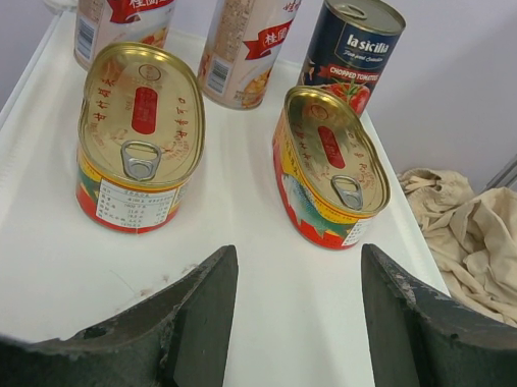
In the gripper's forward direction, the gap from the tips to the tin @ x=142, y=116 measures 11.7 cm.
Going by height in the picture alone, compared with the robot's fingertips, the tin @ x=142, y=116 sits higher.
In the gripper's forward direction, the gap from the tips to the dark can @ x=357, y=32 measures 23.0 cm.
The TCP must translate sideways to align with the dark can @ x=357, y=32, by 4.7 cm to the right.
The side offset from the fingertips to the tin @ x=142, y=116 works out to 9.6 cm to the left.
